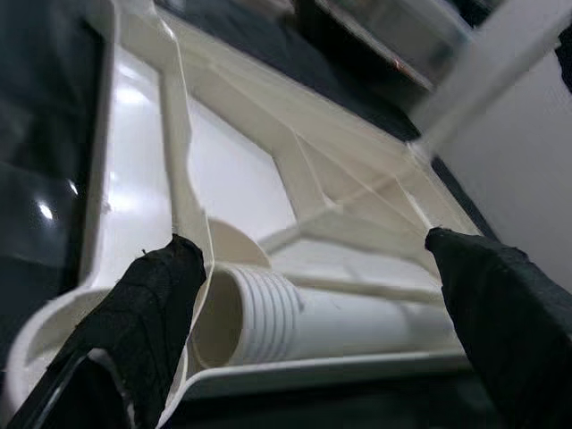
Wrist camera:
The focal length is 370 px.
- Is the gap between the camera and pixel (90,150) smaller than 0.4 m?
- yes
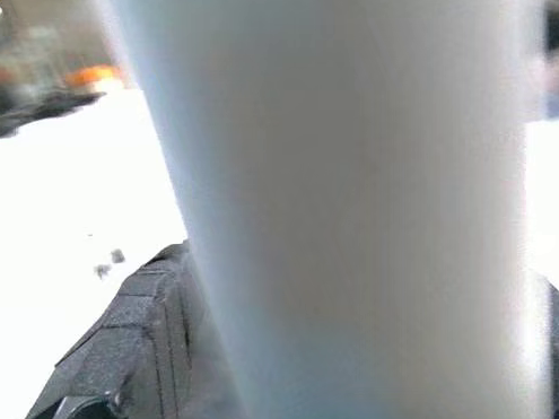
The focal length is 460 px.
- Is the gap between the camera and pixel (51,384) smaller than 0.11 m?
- yes
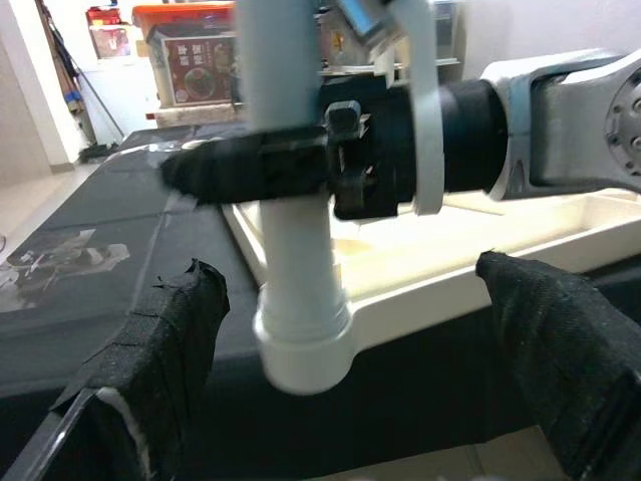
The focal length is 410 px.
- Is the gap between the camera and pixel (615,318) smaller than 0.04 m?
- no
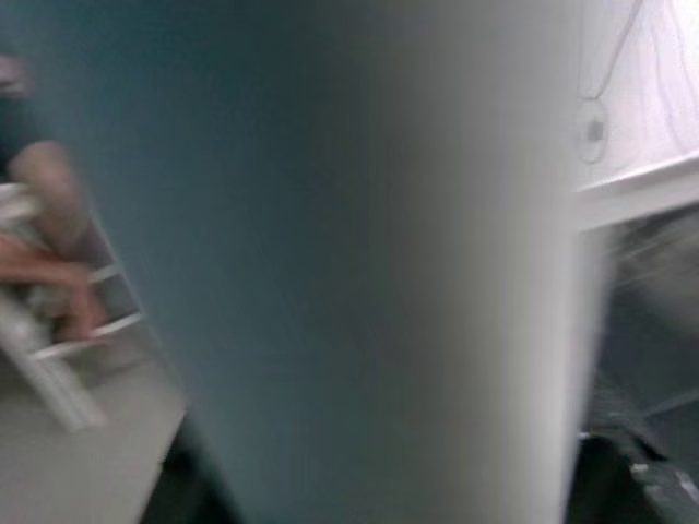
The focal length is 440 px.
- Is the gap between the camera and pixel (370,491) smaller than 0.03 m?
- no
